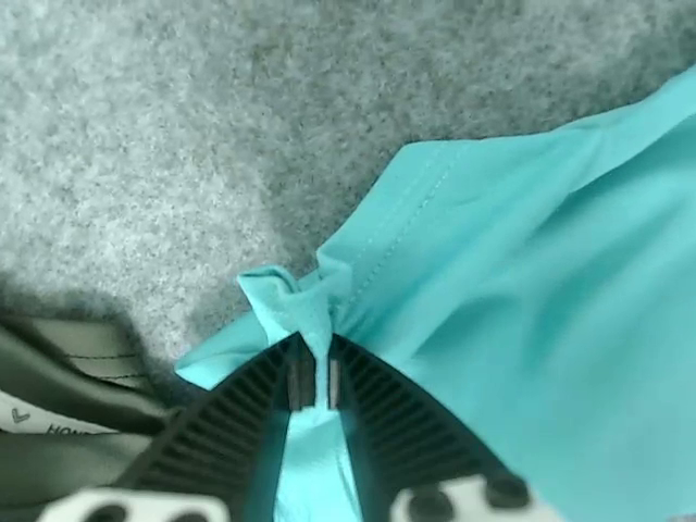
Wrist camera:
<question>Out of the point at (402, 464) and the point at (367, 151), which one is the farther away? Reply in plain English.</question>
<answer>The point at (367, 151) sits farther back.</answer>
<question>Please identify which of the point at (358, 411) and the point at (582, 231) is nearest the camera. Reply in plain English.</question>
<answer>Going with the point at (358, 411).</answer>
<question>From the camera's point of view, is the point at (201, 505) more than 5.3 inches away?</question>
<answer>No.</answer>
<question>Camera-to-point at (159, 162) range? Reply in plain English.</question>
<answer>The depth is 5.7 inches.</answer>
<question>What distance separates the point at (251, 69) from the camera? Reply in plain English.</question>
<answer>Roughly 5.4 inches from the viewpoint.</answer>
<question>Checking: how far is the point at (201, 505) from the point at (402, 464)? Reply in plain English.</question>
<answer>About 1.3 inches.</answer>
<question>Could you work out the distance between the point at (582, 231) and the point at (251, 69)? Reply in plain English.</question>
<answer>My estimate is 4.1 inches.</answer>
